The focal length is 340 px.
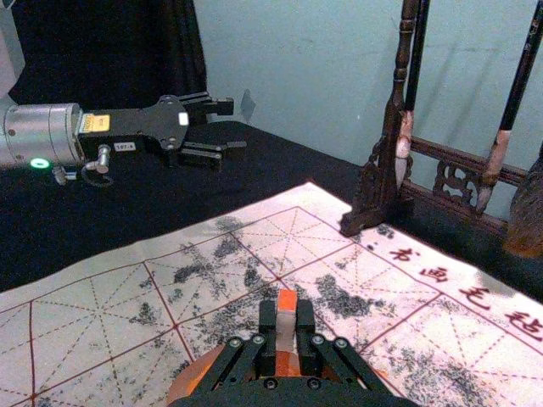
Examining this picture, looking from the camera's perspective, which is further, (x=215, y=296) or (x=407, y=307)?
(x=215, y=296)

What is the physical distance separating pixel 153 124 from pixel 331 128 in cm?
34.5

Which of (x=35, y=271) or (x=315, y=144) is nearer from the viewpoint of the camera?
(x=35, y=271)

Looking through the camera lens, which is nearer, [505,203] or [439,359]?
[439,359]

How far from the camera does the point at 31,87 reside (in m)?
0.73

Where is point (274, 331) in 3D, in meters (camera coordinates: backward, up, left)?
(-0.145, -0.055, -0.002)

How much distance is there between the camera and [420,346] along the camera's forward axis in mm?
238

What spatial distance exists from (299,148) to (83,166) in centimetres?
39.6

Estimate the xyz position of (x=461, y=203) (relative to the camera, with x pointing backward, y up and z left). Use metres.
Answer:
(-0.290, 0.000, -0.168)

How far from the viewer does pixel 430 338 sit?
0.24m

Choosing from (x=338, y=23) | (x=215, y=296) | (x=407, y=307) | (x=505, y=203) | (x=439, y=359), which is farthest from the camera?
(x=338, y=23)

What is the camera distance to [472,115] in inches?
14.96

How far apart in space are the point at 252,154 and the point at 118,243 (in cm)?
30.5

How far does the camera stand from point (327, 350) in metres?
0.13

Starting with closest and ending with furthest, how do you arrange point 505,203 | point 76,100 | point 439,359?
point 439,359 → point 505,203 → point 76,100

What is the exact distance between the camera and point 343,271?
1.037 feet

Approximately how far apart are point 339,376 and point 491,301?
0.724ft

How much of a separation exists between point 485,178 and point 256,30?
0.56 m

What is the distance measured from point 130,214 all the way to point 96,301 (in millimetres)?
159

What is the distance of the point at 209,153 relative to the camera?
29.8 centimetres

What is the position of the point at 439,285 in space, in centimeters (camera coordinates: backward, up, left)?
(-29.0, -7.1, -14.9)

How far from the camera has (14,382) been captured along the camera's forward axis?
23.2cm

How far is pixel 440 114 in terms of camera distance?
1.344ft
